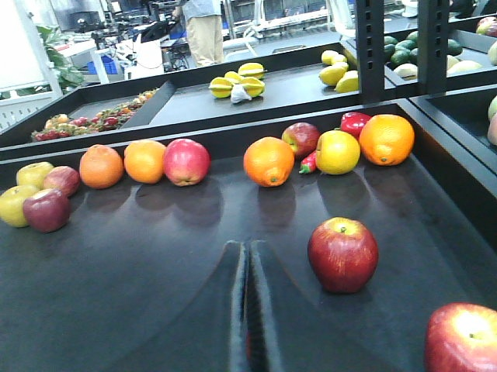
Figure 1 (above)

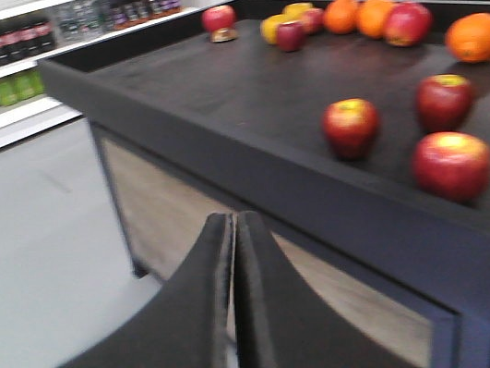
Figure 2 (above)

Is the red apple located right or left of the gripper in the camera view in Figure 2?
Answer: Right.
